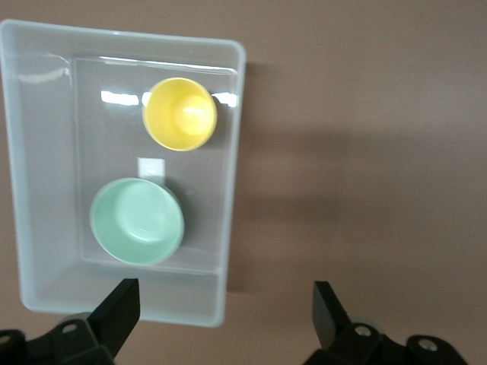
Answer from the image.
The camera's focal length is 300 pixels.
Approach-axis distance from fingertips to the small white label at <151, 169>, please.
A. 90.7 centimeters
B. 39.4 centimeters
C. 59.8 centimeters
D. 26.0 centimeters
D. 26.0 centimeters

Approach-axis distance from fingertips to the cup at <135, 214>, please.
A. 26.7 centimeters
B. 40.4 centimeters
A. 26.7 centimeters

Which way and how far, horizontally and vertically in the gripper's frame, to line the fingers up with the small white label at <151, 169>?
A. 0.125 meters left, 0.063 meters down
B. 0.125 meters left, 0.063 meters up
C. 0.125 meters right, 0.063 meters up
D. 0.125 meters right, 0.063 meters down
B. 0.125 meters left, 0.063 meters up

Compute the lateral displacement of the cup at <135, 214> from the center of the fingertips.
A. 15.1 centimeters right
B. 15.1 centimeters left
B. 15.1 centimeters left

